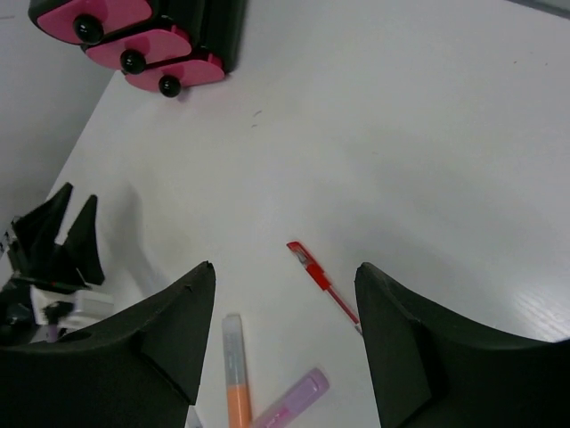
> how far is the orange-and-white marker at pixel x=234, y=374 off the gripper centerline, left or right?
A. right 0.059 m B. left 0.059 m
B
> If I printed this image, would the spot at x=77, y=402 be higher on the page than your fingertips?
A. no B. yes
A
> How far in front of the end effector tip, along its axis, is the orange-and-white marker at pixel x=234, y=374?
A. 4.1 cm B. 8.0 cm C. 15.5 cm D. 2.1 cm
A
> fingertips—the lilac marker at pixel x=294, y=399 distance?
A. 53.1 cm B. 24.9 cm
B
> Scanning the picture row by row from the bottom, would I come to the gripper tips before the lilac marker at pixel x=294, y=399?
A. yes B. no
B
